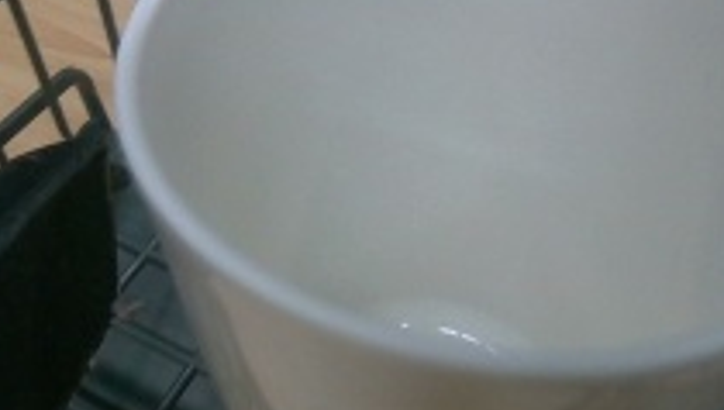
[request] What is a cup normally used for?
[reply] A cup is normally used for holding drinks.
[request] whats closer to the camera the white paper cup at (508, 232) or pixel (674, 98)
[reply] Pixel (674, 98)
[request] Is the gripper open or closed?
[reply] I can't tell, because the gripper's jaws aren't clearly visible in this photo.
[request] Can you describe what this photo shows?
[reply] A white, round, open-topped container fills most of the view, seen from above and close up. To its left are a dark object and dark metal wires that look like part of a rack or basket. A light wood-coloured surface shows in the top left corner.
